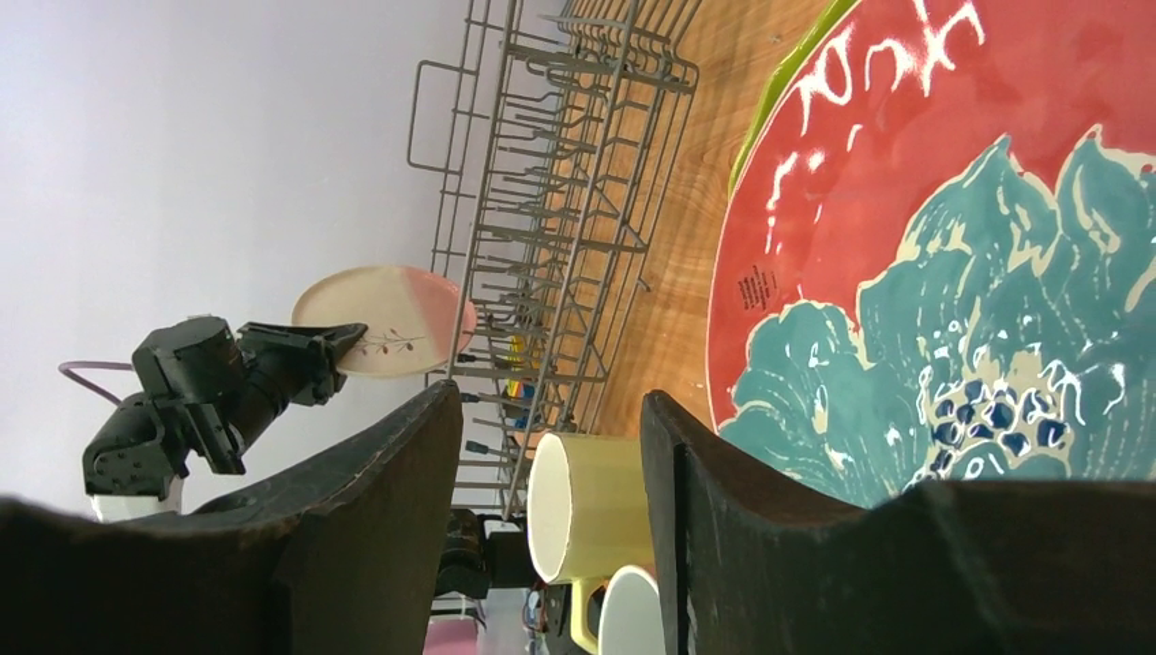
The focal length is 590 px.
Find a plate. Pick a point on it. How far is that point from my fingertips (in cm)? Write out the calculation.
Where the fingertips would meet: pixel (548, 395), depth ≈ 14.9 cm
Plate: pixel (398, 299), depth ≈ 71.3 cm
Ahead = object depth − fingertip depth = 71.3 − 14.9 = 56.4 cm
Right of the fingertips ≈ -20.6 cm
Down from the fingertips ≈ -4.8 cm
Straight-line distance = √(ahead² + right² + down²) = √(56.4² + (-20.6)² + (-4.8)²) = 60.2 cm
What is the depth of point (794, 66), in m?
0.261
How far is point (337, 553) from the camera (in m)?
0.073
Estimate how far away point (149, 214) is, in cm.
79.0
